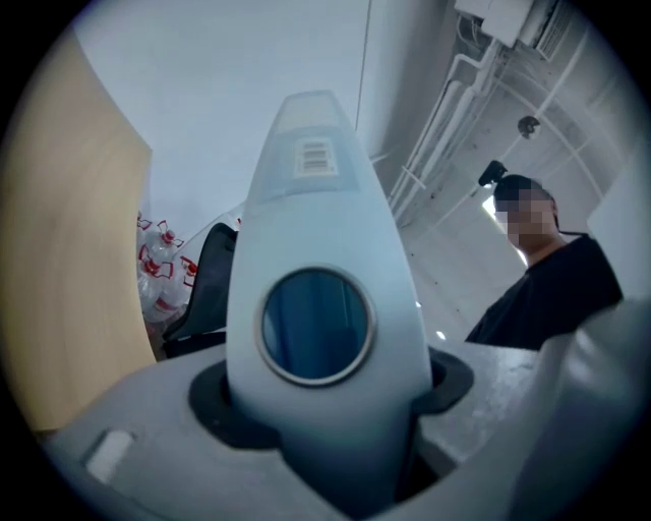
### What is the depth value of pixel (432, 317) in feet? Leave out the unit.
13.0

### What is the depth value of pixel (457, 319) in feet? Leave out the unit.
11.1

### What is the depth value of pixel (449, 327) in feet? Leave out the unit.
11.7

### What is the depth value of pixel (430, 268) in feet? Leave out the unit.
12.4

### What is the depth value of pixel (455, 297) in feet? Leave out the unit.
11.1

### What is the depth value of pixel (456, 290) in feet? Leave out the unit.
10.9

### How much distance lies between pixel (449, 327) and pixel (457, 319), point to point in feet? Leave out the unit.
1.2

